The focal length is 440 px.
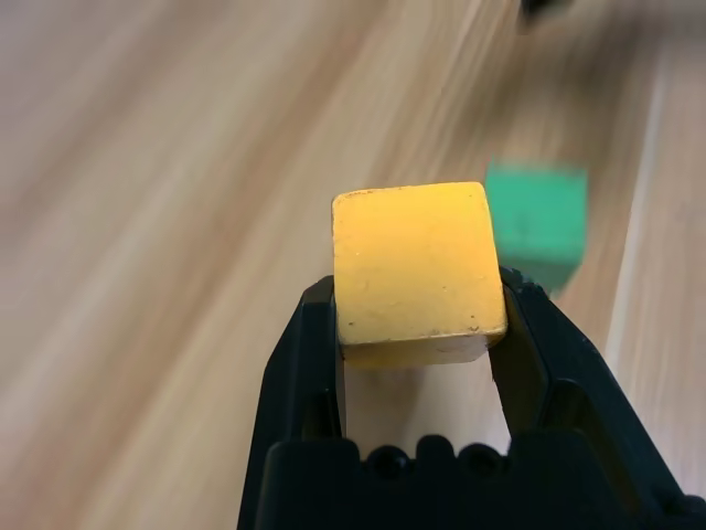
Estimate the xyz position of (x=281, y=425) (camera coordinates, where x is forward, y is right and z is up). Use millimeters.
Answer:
(76, -13, -28)

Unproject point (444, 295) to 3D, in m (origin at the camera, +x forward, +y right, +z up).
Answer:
(0.105, 0.022, -0.007)

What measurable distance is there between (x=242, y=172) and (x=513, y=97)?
194 mm

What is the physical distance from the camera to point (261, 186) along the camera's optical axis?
11.52 inches

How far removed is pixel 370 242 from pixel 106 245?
24.7 centimetres

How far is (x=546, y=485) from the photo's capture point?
5.6 centimetres

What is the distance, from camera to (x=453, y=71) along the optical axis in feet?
1.037

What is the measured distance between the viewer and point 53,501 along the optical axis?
22.3 centimetres

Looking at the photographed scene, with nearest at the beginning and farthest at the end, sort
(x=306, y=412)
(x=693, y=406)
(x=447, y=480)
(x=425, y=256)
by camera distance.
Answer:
1. (x=447, y=480)
2. (x=306, y=412)
3. (x=425, y=256)
4. (x=693, y=406)

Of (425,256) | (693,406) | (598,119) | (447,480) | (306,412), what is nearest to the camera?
(447,480)

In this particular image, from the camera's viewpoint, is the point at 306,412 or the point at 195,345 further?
the point at 195,345

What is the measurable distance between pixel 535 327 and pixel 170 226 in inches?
10.11

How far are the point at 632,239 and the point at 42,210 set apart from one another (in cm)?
38.7

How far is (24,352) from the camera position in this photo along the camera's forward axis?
26.5cm

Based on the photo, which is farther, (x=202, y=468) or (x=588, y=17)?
(x=588, y=17)

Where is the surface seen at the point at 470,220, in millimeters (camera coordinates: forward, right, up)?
(112, 30, 12)

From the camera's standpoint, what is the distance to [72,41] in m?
0.387

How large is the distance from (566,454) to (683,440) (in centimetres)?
19.0

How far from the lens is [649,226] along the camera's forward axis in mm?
243

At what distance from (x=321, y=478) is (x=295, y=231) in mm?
222

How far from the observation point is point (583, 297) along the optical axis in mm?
229

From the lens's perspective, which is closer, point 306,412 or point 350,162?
point 306,412

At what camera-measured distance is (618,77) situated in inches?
11.58
